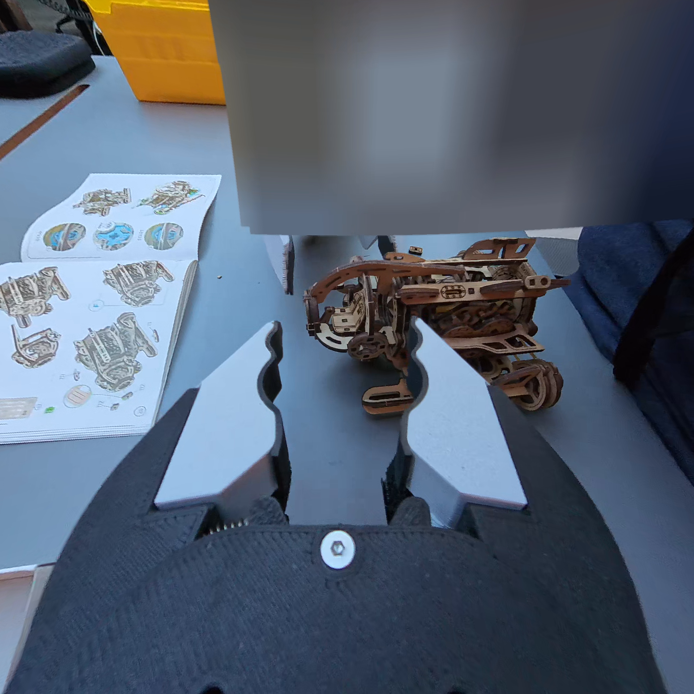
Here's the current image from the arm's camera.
[request] How far does the camera sit from the smooth grey table at x=232, y=338?
A: 31.4 cm B: 21.6 cm
[reply] B
[request] Taking the point at x=259, y=467 as the reference, how far behind it is the point at x=449, y=305 in depth?
A: 4.6 cm B: 8.5 cm C: 29.9 cm D: 16.0 cm
[reply] B
[request] Which is nearer to the camera, would you say: the point at x=62, y=518 or the point at x=124, y=593?
A: the point at x=62, y=518 B: the point at x=124, y=593
[reply] B
[request] what depth is the point at x=4, y=171 at
A: 31.7 cm B: 44.6 cm C: 62.9 cm D: 22.4 cm
[reply] A
[request] Tell me how far into the scene the point at x=97, y=173 sits, measured from the camera.
A: 32.4 cm B: 14.9 cm
[reply] A
[request] How far are the point at x=26, y=351 and the smooth grey table at x=232, y=338 from each other?
A: 12.9 cm B: 6.7 cm
[reply] A
